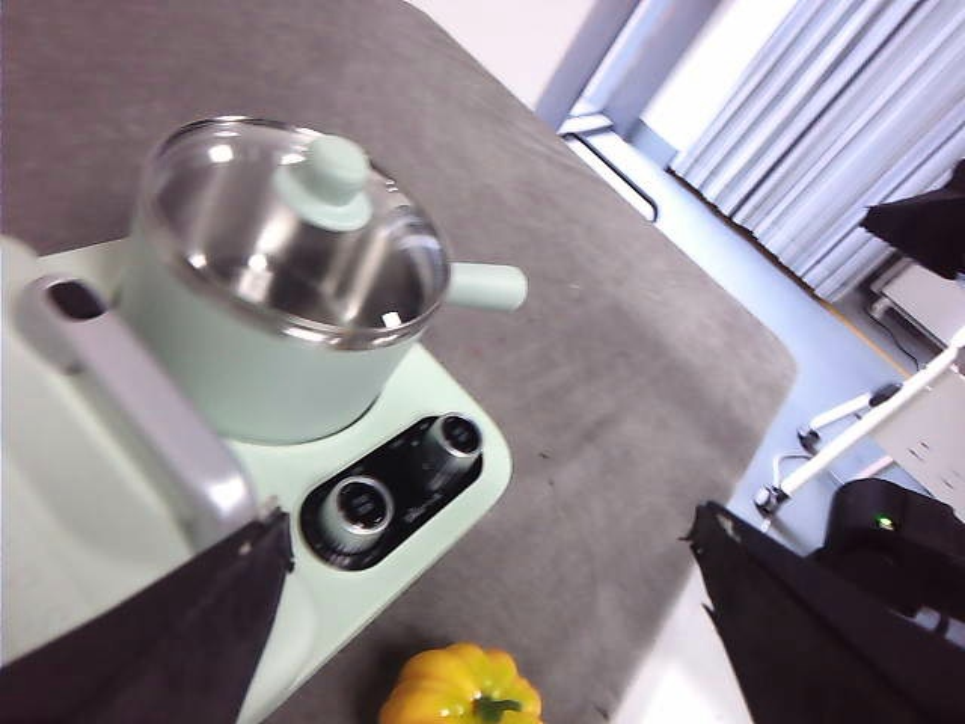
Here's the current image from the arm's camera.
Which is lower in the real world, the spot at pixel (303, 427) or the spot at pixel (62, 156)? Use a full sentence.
Of the spot at pixel (303, 427) and the spot at pixel (62, 156), the spot at pixel (62, 156) is lower.
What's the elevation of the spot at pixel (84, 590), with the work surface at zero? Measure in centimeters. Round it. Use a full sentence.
Measured up from the work surface, the spot at pixel (84, 590) is at 9 centimeters.
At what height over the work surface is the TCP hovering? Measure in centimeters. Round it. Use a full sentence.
The fingertips are 27 centimeters off the work surface.
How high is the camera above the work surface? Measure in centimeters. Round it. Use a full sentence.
The camera is 37 centimeters above the work surface.
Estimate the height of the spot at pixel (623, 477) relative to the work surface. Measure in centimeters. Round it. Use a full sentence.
Measured up from the work surface, the spot at pixel (623, 477) is at 0 centimeters.
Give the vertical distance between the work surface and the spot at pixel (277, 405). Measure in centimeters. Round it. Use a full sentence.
Relative to the work surface, the height of the spot at pixel (277, 405) is 9 centimeters.
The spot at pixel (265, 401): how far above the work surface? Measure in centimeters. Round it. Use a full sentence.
Measured up from the work surface, the spot at pixel (265, 401) is at 9 centimeters.
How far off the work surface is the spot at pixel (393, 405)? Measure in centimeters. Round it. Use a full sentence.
The spot at pixel (393, 405) is 5 centimeters above the work surface.
